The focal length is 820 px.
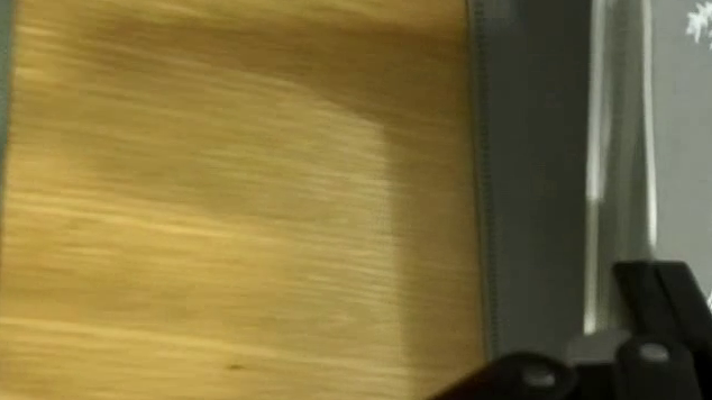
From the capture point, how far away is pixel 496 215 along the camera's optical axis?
242 millimetres

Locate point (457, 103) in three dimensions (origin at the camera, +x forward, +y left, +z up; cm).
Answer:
(23.3, -2.9, 2.7)

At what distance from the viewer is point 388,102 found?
232 mm

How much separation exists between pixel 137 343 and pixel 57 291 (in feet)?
0.086

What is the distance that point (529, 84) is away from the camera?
0.731ft

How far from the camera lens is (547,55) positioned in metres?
0.218

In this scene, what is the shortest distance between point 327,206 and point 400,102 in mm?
37

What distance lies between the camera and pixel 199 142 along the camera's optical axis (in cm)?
23.2

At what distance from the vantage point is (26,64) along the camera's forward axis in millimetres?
221

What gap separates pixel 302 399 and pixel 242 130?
0.090 metres

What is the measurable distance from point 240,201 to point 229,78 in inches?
1.38

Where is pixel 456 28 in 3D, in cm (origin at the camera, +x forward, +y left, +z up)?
(22.6, -2.8, 4.7)

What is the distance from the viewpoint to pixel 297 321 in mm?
256

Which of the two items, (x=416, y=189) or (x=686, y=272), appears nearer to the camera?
(x=686, y=272)

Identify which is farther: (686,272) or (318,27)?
(318,27)

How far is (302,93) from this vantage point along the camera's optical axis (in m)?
0.229

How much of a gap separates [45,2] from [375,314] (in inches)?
4.81

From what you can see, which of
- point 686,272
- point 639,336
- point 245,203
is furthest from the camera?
point 245,203

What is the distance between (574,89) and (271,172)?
0.087 m

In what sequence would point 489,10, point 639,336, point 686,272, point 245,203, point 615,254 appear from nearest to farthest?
point 639,336, point 686,272, point 615,254, point 489,10, point 245,203

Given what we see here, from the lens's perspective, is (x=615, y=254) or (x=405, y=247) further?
(x=405, y=247)

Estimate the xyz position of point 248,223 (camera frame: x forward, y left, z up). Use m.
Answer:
(0.242, 0.030, -0.007)

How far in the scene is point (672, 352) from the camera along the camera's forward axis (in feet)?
0.398
